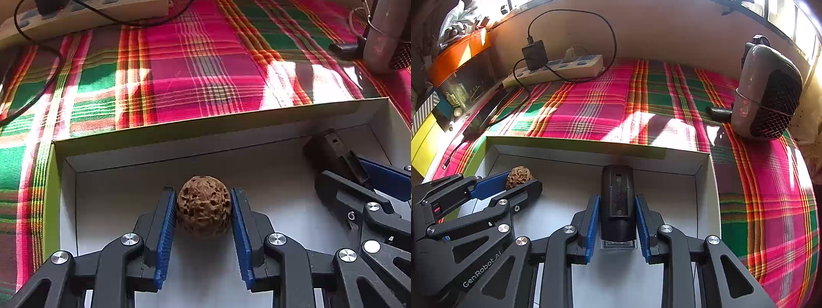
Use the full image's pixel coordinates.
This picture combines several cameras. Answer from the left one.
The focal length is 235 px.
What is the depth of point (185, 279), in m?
0.104
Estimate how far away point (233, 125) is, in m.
0.129
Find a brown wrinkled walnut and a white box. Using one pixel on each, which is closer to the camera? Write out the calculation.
Brown wrinkled walnut: at (204, 206), depth ≈ 10.3 cm
White box: at (221, 120), depth ≈ 12.4 cm
Comparison: 10.3 < 12.4
Closer: brown wrinkled walnut
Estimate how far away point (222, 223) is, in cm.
10.6
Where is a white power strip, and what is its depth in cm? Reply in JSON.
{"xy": [87, 21], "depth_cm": 23.3}
